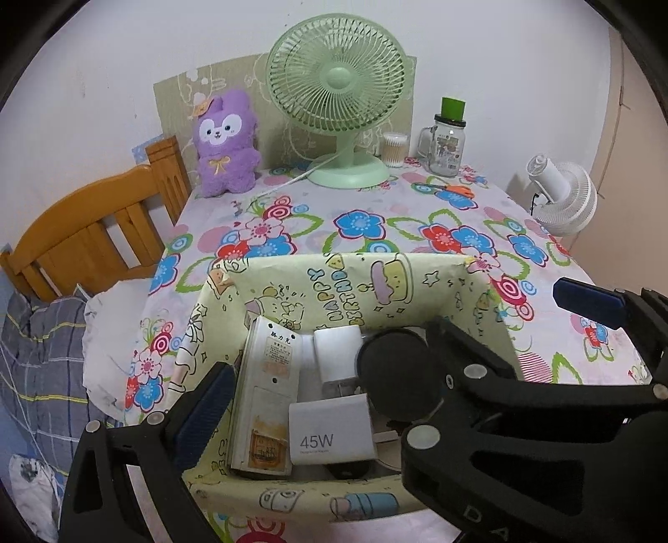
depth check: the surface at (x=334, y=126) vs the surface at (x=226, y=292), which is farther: the surface at (x=334, y=126)
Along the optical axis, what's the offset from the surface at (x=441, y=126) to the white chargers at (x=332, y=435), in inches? around -11.3 inches
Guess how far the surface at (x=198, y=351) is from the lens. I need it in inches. around 5.4 inches
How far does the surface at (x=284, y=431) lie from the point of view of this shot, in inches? around 6.2 inches
